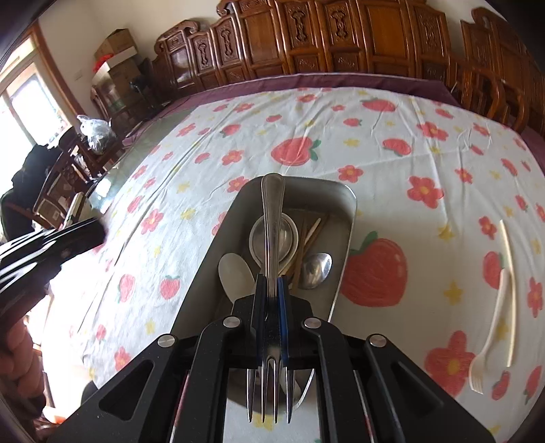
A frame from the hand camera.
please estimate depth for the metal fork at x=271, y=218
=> 14.6 centimeters
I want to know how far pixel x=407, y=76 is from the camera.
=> 67.8 centimeters
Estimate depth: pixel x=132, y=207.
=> 38.1 centimeters
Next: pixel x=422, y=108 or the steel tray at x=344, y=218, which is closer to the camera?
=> The steel tray at x=344, y=218
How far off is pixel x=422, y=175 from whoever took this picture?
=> 23.3 centimeters
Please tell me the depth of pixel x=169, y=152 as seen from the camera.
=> 47.1 centimeters
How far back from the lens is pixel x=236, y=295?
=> 19.7 centimeters
